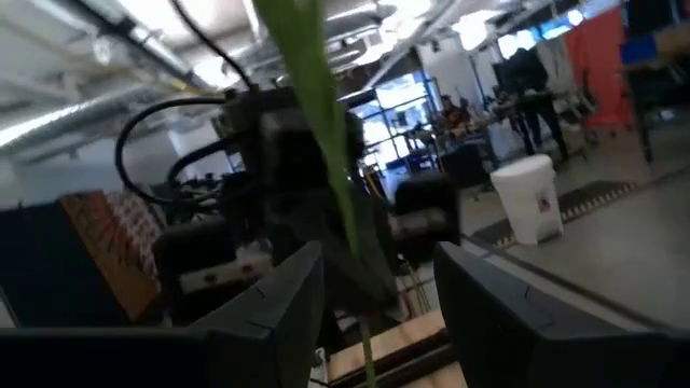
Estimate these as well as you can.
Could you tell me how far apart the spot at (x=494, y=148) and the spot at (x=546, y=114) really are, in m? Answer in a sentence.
A straight line from the spot at (x=494, y=148) to the spot at (x=546, y=114) would be 0.80 meters long.
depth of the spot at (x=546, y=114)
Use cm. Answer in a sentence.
Along the camera's viewing axis, the spot at (x=546, y=114) is 489 centimeters out.
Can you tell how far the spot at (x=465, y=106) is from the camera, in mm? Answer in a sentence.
Looking through the camera, the spot at (x=465, y=106) is about 5577 millimeters away.
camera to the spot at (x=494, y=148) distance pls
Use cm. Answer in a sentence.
The camera is separated from the spot at (x=494, y=148) by 515 centimeters.
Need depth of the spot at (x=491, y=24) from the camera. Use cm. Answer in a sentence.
Looking through the camera, the spot at (x=491, y=24) is about 545 centimeters away.
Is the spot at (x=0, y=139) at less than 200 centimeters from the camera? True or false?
False.
